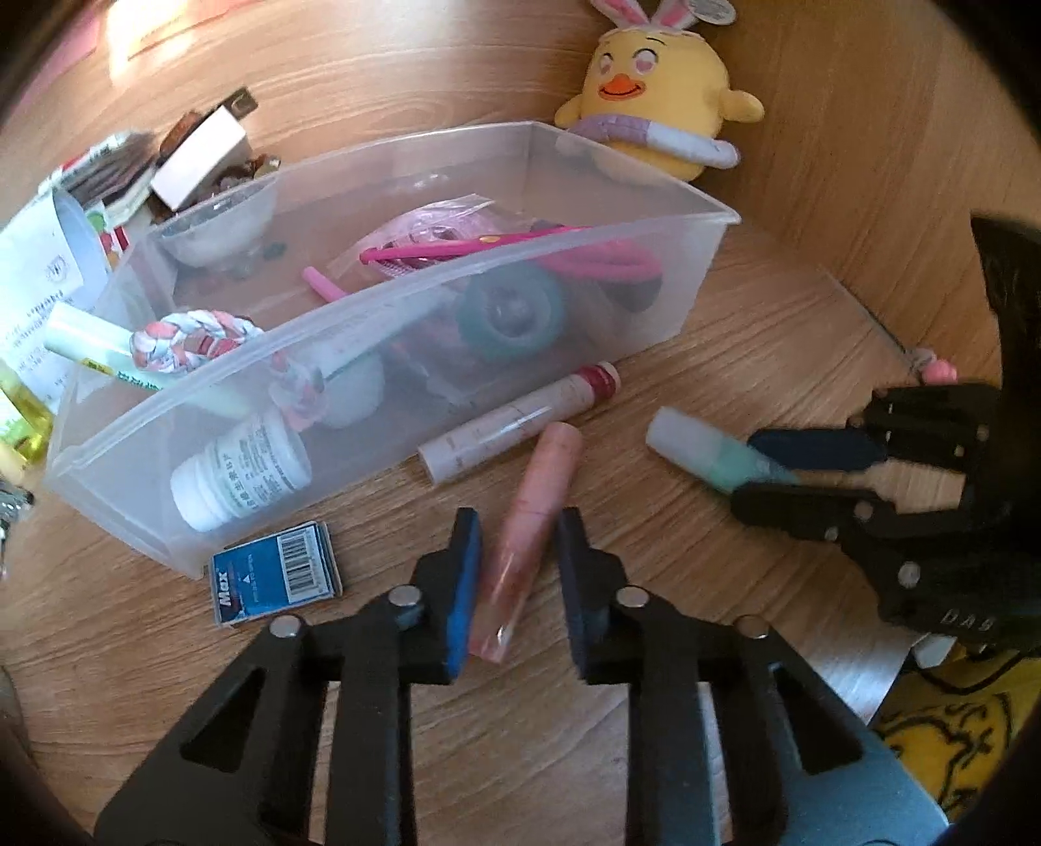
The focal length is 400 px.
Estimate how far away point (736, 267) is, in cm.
24.9
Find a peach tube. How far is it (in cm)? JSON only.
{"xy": [531, 528], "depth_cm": 11.9}
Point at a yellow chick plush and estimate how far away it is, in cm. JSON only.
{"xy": [658, 98], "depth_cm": 23.2}
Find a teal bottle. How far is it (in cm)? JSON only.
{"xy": [710, 453], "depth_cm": 13.1}
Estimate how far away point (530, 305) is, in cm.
11.6
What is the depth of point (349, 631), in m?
0.07
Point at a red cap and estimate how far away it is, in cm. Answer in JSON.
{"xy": [600, 380], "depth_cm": 15.3}
